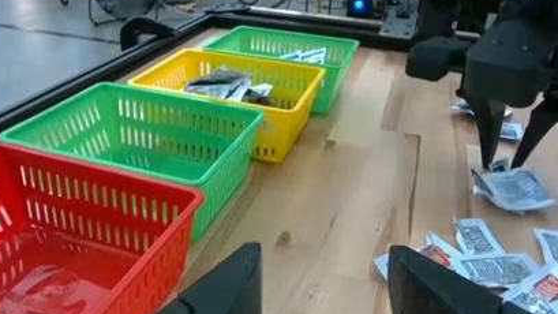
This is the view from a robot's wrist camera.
Input: Counting pixel columns from the left edge, does the red basket @ <19, 254> come before the middle column?
Output: Yes.
Input: If you had to point to where the red basket @ <19, 254> is, would you point right or left of centre?
Output: Left.
